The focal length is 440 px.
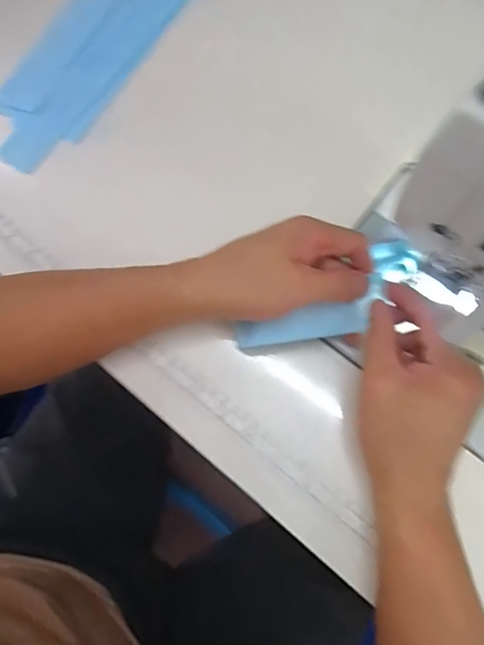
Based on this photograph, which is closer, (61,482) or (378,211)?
(378,211)

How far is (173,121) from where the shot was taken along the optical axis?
440mm

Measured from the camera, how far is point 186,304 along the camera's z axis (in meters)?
0.308

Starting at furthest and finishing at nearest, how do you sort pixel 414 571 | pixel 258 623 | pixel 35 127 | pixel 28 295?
pixel 258 623 → pixel 35 127 → pixel 28 295 → pixel 414 571

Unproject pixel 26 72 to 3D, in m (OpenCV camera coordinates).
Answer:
(-0.206, -0.244, 0.412)

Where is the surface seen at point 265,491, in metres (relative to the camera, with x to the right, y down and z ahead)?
(0.019, 0.117, 0.338)

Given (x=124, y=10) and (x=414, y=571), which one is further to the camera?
(x=124, y=10)

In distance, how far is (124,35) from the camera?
1.390 ft

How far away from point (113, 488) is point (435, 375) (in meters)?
0.390

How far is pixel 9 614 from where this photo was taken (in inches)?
14.07

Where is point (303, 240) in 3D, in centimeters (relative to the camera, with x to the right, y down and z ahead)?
(4.2, -5.8, 29.3)

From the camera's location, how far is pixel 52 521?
49.9 centimetres

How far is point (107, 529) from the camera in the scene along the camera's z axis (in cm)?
51.8

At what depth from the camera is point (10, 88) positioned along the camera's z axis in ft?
1.337

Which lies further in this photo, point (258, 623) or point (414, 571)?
point (258, 623)

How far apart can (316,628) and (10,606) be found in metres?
0.277

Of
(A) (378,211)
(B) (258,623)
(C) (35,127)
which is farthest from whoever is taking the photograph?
(B) (258,623)

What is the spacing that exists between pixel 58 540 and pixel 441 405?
1.363ft

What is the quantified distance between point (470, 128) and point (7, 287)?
1.010 ft

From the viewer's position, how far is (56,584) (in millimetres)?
404

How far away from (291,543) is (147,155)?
0.451m

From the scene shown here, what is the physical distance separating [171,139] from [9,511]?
0.413 meters

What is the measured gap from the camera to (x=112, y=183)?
1.583 ft
